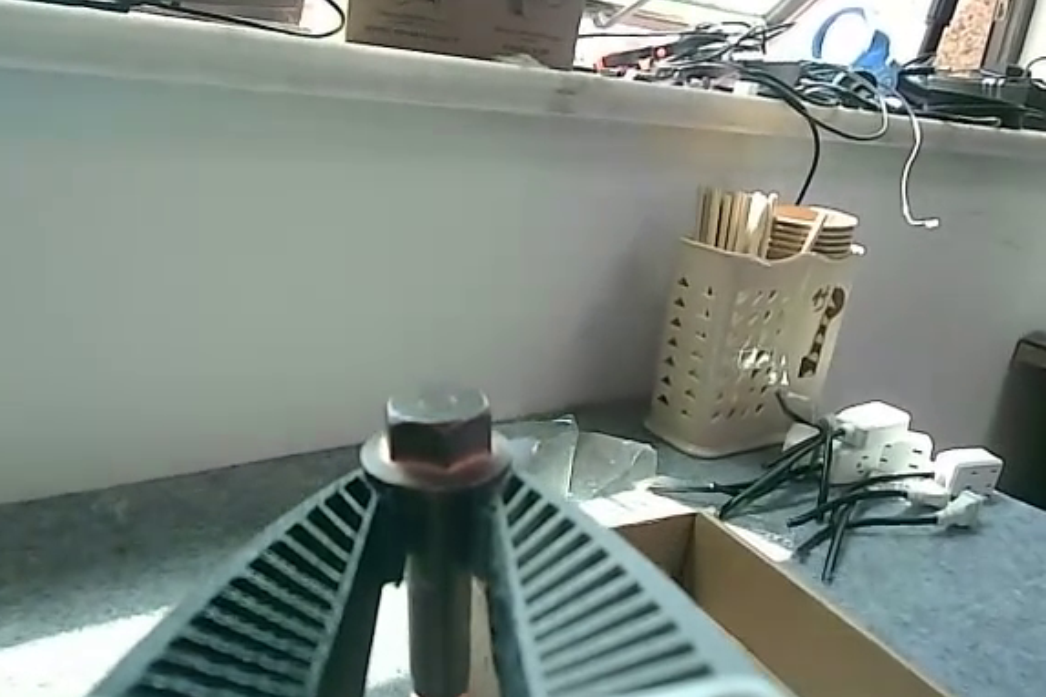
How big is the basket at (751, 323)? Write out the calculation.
Physical size ~ 15.1 cm
Edges: (730, 453), (768, 262)
Size in pixels = sqrt((768 - 730)**2 + (453 - 262)**2) = 195 px
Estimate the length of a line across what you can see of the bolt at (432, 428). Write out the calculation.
Physical size ~ 1.6 cm
Edges: (387, 428), (491, 428)
Size in pixels = 491 - 387 = 104 px
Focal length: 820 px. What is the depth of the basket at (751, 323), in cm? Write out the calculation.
Distance from the camera = focal length * physical size / size in pixels = 820 * 15.1 / 195 = 63.5 cm
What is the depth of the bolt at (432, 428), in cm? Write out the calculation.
Distance from the camera = focal length * physical size / size in pixels = 820 * 1.6 / 104 = 12.6 cm
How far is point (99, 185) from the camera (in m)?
0.442
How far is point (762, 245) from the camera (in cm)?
61.4
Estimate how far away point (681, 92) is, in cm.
60.5
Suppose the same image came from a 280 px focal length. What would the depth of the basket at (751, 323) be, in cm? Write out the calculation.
Distance from the camera = focal length * physical size / size in pixels = 280 * 15.1 / 195 = 21.7 cm
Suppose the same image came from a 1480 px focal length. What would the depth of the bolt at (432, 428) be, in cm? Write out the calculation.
Distance from the camera = focal length * physical size / size in pixels = 1480 * 1.6 / 104 = 22.8 cm
